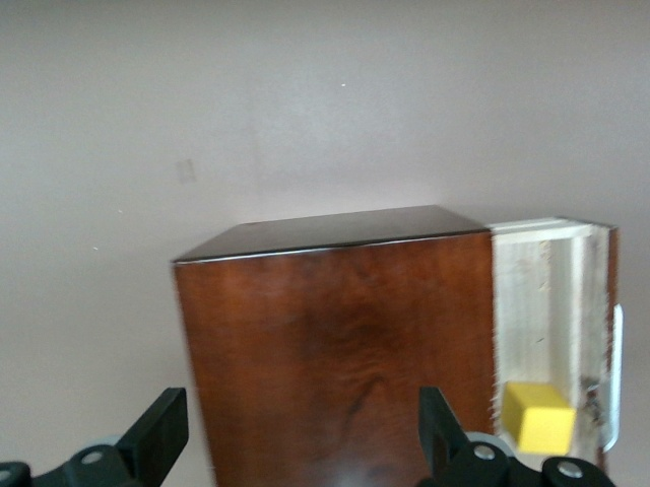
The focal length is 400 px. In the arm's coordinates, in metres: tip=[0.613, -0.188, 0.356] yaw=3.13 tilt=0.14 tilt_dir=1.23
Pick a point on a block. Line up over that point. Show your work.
Block: at (538, 416)
Where the gripper would land: (324, 283)
Error right in the picture: about 0.199 m
Error up in the picture: about -0.145 m
Picture right, in the arm's axes = (cos(yaw), sin(yaw)) = (cos(3.13), sin(3.13)) = (-1.000, 0.012)
Picture up, in the arm's axes = (-sin(yaw), cos(yaw)) = (-0.012, -1.000)
Move = error right * picture right + error up * picture up = 0.199 * (-1.000, 0.012) + (-0.145) * (-0.012, -1.000) = (-0.197, 0.147) m
Goal = tip + move = (0.613, -0.188) + (-0.197, 0.147) = (0.416, -0.041) m
Length of the move = sqrt((-0.197)^2 + 0.147^2) = 0.246 m
Lined up before the move (within 0.02 m)? 0.246 >= 0.02, so no
